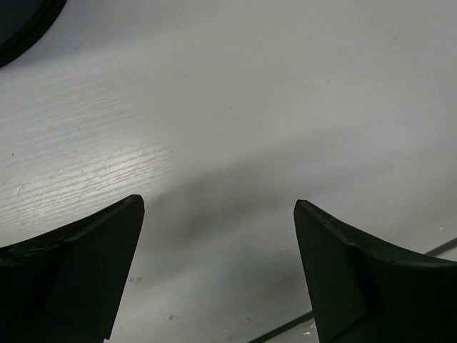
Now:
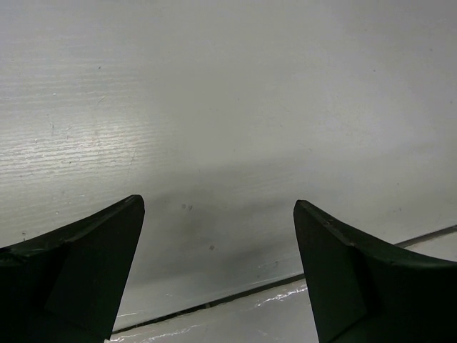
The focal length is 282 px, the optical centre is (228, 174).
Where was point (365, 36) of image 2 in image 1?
[311, 44]
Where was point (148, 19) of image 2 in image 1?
[56, 90]
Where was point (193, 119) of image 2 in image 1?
[124, 185]
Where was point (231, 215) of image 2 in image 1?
[186, 279]
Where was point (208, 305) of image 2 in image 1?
out of view
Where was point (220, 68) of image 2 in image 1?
[144, 123]
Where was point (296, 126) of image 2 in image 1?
[245, 166]
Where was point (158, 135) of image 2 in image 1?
[89, 211]
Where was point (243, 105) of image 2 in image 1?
[178, 157]
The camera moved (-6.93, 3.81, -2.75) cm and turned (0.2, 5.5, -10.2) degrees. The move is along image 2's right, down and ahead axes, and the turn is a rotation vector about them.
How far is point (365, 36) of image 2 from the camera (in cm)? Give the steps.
In image 1: (311, 44)
Lens distortion: small
Without the rotation = (311, 44) rotated by (-0.2, -5.5, 10.2) degrees = (303, 63)
Parallax in x = 303 - 365 = -62 px
Pixels from centre = 303 - 228 = 75 px
Depth = (focal length · move right - pixels from centre · move ahead) / parallax = (282 · (-6.93) - 75 · (-2.75)) / (-62) = (-1954.26 - (-206.25)) / (-62) = -1748.01 / (-62) = 28.2 cm
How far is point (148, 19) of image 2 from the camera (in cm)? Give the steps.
In image 1: (56, 90)
Lens distortion: small
Without the rotation = (56, 90) rotated by (-0.2, -5.5, 10.2) degrees = (36, 52)
Parallax in x = 36 - 148 = -112 px
Pixels from centre = 36 - 228 = -192 px
Depth = (focal length · move right - pixels from centre · move ahead) / parallax = (282 · (-6.93) - (-192) · (-2.75)) / (-112) = (-1954.26 - 528) / (-112) = -2482.26 / (-112) = 22.2 cm
